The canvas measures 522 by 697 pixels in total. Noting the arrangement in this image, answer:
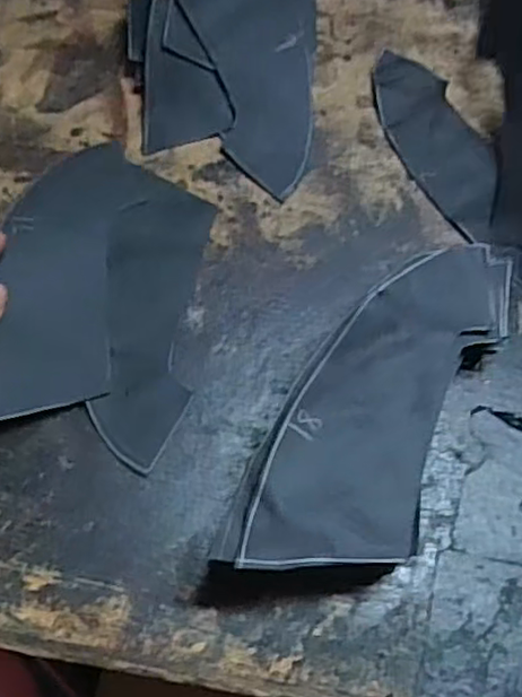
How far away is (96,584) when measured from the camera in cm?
32.2

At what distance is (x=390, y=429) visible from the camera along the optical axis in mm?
332

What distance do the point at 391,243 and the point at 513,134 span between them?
10.0cm

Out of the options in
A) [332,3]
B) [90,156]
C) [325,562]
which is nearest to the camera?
[325,562]

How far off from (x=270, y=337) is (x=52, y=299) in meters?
0.114

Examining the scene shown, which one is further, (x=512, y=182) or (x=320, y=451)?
(x=512, y=182)

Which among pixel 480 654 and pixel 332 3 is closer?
pixel 480 654

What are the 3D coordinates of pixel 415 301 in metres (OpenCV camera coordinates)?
(0.076, -0.022, 0.362)

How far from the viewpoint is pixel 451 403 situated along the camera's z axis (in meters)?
0.379

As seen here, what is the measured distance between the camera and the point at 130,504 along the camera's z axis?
0.341m

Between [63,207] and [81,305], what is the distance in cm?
6.1

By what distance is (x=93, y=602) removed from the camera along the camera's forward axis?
0.318 metres

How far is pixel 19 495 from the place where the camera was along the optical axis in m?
0.338

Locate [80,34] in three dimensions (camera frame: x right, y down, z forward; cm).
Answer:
(-11.3, -19.5, 47.6)

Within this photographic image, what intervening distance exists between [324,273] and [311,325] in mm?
34

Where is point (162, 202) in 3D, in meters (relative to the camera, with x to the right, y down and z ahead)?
(-0.056, -0.081, 0.420)

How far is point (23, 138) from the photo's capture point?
43.6 cm

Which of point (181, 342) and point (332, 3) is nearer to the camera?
point (181, 342)

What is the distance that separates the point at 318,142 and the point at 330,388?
7.15 inches

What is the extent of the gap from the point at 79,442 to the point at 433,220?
0.238 meters

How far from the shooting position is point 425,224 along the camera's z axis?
43.2cm

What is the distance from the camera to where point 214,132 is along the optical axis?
0.445 metres

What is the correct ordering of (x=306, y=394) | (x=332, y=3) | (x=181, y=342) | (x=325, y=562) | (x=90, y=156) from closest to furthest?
(x=325, y=562) < (x=306, y=394) < (x=181, y=342) < (x=90, y=156) < (x=332, y=3)
